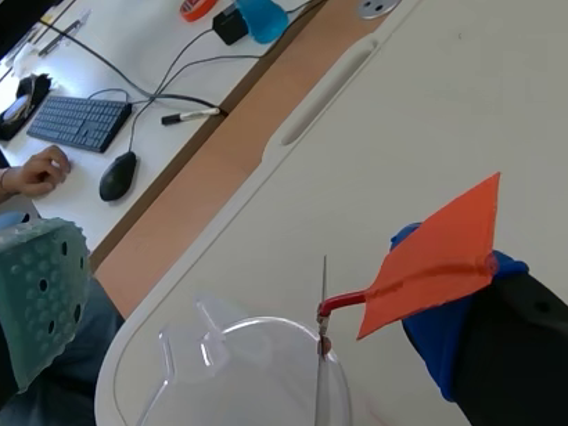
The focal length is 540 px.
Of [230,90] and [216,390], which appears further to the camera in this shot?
[230,90]

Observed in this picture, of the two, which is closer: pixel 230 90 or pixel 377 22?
pixel 377 22

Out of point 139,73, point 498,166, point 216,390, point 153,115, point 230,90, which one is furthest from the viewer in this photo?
point 139,73

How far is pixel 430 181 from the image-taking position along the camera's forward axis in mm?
308

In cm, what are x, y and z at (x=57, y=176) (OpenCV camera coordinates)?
(-44.1, -7.1, 106.0)

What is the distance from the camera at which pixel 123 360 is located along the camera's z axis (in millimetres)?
356

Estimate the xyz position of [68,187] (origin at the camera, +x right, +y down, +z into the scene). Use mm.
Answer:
(-408, -48, 1031)

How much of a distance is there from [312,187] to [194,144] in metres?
0.561

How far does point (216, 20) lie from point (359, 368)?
32.32 inches

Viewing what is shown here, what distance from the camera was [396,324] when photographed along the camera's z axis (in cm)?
27.1

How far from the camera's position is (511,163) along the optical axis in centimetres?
28.6

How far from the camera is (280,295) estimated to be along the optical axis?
1.049 ft

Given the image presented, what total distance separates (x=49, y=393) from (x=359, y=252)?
3.171 feet

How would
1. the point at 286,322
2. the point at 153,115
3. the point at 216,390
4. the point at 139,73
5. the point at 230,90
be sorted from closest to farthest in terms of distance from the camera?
the point at 286,322
the point at 216,390
the point at 230,90
the point at 153,115
the point at 139,73

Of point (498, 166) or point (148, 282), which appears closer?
point (498, 166)

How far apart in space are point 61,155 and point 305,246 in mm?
879

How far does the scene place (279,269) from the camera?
1.085 ft

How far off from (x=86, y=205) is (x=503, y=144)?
2.647 ft

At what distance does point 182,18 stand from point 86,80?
11.19 inches

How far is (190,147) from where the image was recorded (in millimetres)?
878

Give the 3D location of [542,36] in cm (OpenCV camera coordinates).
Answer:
(15.3, -10.5, 32.1)

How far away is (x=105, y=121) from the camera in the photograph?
1072 millimetres

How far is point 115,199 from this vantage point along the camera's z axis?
2.969ft
